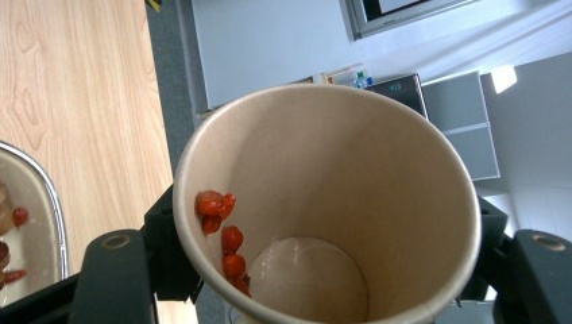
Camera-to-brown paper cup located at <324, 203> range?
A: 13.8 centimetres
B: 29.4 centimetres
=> A: 13.8 centimetres
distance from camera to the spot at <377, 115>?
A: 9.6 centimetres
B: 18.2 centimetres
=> A: 9.6 centimetres
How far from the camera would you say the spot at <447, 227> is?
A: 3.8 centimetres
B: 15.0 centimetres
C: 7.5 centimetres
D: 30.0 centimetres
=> C: 7.5 centimetres
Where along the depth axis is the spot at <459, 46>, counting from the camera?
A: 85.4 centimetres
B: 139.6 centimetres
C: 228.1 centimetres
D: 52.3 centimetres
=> B: 139.6 centimetres
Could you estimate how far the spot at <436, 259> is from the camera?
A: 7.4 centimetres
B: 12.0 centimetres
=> A: 7.4 centimetres
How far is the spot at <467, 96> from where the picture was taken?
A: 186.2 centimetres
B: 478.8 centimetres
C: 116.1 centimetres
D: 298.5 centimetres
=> A: 186.2 centimetres
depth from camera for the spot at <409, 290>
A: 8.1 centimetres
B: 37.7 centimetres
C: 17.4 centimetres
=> A: 8.1 centimetres
